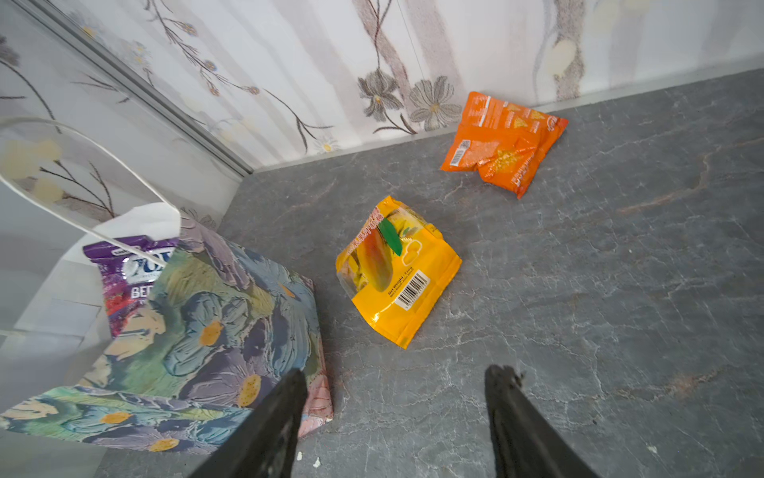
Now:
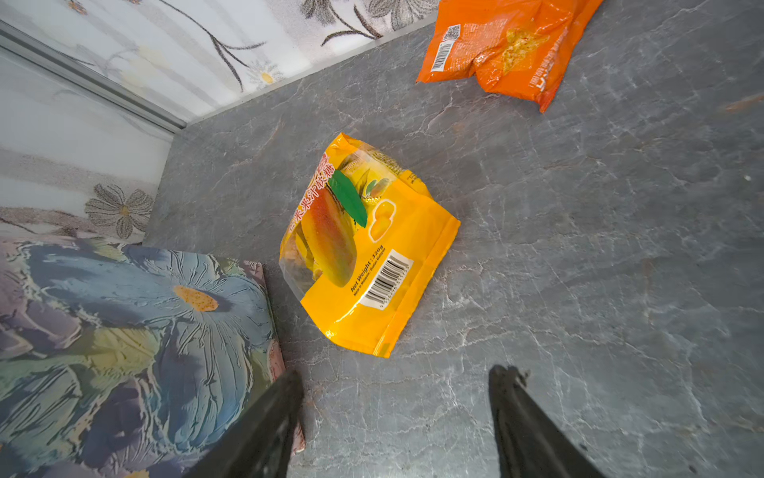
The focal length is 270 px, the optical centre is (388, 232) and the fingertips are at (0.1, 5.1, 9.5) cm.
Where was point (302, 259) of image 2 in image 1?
[351, 275]
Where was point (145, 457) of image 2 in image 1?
[261, 368]
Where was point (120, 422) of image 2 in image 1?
[257, 340]
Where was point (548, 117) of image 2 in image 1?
[522, 202]
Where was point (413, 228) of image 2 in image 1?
[432, 258]
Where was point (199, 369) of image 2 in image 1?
[288, 328]
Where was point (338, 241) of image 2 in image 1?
[381, 263]
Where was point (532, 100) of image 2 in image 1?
[512, 190]
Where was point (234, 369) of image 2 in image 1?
[303, 338]
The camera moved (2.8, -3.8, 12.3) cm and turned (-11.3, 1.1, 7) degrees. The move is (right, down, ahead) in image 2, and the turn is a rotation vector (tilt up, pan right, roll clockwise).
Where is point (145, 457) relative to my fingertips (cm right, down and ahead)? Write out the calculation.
In image 1: (261, 368)
Lens distortion: small
Without the rotation = (261, 368) rotated by (11.3, -1.1, -7) degrees = (278, 321)
Parallax in y = 321 − 457 = -136 px
Pixels from centre = 321 − 232 = 89 px
Depth = (focal length × move down − pixels from centre × move ahead) / parallax = (270 × (-3.8) − 89 × 12.3) / (-136) = (-1026 − 1094.7) / (-136) = -2120.7 / (-136) = 15.6 cm
Right of the camera ≈ -14.1 cm
Down from the camera ≈ 12.2 cm
Offset = (right, down, depth) − fingertips = (-14.1, 12.2, 15.6) − (0.1, 5.1, 9.5) = (-14.2, 7.1, 6.1) cm
Between the fingers? no
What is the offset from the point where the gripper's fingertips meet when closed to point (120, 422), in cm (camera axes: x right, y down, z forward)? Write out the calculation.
In image 1: (257, 340)
Lens distortion: small
Without the rotation = (257, 340) rotated by (11.3, -1.1, -7) degrees = (269, 297)
Parallax in x = 269 − 120 = 149 px
Pixels from centre = 269 − 388 = -119 px
Depth = (focal length × move right − pixels from centre × move ahead) / parallax = (270 × 2.8 − (-119) × 12.3) / 149 = (756 − (-1463.7)) / 149 = 2219.7 / 149 = 14.9 cm
Right of the camera ≈ -14.8 cm
Down from the camera ≈ 9.8 cm
Offset = (right, down, depth) − fingertips = (-14.8, 9.8, 14.9) − (0.1, 5.1, 9.5) = (-14.9, 4.7, 5.4) cm
Between the fingers? no
